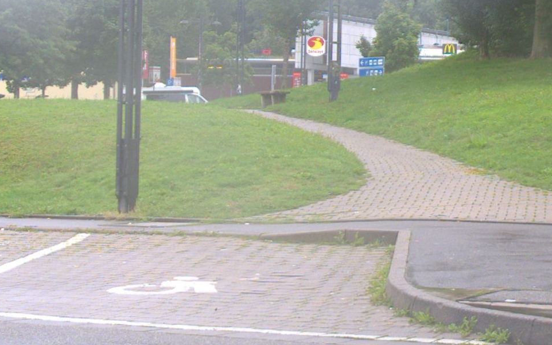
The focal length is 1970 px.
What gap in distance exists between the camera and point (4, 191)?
26.3 metres

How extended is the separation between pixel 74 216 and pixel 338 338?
11178mm

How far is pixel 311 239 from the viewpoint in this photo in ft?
63.7

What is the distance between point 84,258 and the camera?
1845 centimetres

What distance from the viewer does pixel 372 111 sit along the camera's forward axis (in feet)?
134

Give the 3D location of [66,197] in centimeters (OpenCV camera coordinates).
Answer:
(-271, 32, 2543)

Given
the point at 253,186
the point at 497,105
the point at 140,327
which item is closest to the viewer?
the point at 140,327

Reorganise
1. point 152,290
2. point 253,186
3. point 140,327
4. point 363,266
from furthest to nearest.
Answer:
point 253,186 > point 363,266 > point 152,290 > point 140,327

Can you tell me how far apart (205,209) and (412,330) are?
1047 cm

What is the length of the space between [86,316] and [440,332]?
2774mm

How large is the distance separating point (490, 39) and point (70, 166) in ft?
91.7

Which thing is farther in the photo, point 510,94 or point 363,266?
point 510,94

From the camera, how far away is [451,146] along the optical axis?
3170 cm

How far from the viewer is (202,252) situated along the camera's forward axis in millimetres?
18588

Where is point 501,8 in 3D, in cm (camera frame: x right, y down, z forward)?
(616, -444, 5348)

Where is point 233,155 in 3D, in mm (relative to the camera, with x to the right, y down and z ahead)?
(-569, -222, 26504)

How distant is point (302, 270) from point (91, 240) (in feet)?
12.2

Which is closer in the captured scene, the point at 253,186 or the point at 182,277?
the point at 182,277

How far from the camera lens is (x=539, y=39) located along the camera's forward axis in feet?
165

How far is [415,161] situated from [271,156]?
122 inches

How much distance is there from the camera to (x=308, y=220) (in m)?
21.6

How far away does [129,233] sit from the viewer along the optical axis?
67.7 ft

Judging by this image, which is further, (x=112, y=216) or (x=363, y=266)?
(x=112, y=216)
